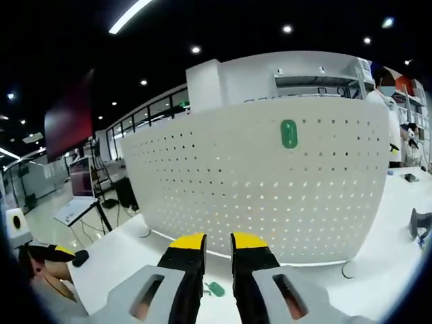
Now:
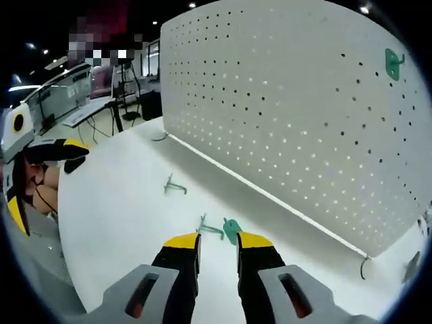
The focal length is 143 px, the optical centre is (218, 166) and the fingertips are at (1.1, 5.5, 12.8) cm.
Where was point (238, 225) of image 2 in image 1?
[218, 284]
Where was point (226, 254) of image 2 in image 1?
[215, 304]
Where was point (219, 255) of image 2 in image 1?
[210, 307]
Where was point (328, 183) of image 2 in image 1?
[282, 231]
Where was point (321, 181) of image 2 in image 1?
[276, 232]
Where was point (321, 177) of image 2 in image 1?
[275, 229]
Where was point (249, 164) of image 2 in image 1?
[222, 238]
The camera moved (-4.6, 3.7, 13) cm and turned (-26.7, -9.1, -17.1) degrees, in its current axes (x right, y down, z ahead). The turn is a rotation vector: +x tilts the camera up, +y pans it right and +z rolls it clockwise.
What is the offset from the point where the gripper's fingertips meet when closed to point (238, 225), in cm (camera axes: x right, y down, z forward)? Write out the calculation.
Match in image 1: (218, 284)
Lens distortion: too large to triangulate
Depth by eye: about 21.7 cm
Right of the camera: about 3.2 cm
Down from the camera: about 9.5 cm
From the fingertips = (right, down, depth) - fingertips = (3.2, 9.5, 21.7) - (1.1, 5.5, 12.8) = (2.1, 4.0, 8.9) cm
If I closed now, would that point be between the fingertips? no
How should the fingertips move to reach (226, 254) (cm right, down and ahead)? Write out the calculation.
Match in image 1: (215, 304)
Lens distortion: too large to triangulate
Depth by eye: about 18.5 cm
Right of the camera: about 1.2 cm
Down from the camera: about 13.1 cm
From the fingertips = (right, down, depth) - fingertips = (1.2, 13.1, 18.5) - (1.1, 5.5, 12.8) = (0.1, 7.6, 5.7) cm
If I closed now, would that point be between the fingertips? no
